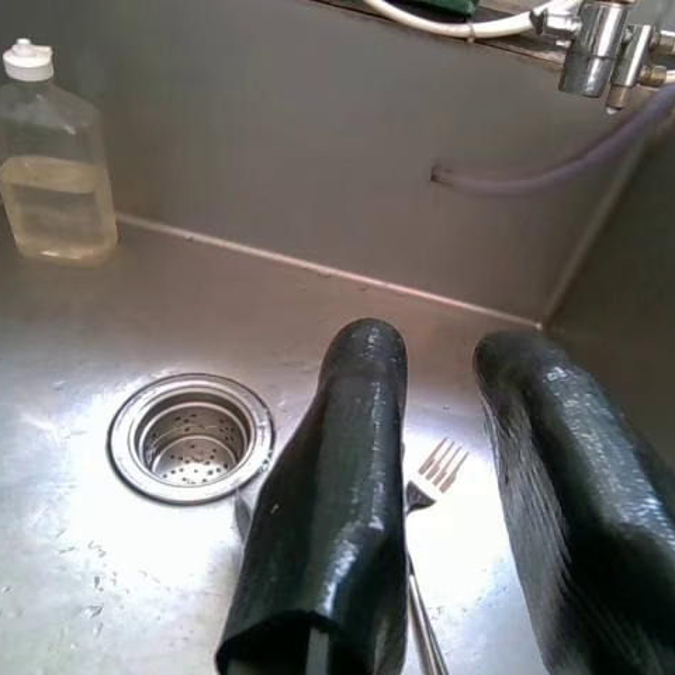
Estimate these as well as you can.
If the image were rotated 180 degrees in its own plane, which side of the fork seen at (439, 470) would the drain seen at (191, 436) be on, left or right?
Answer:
right
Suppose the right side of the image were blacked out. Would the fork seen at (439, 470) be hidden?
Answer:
yes
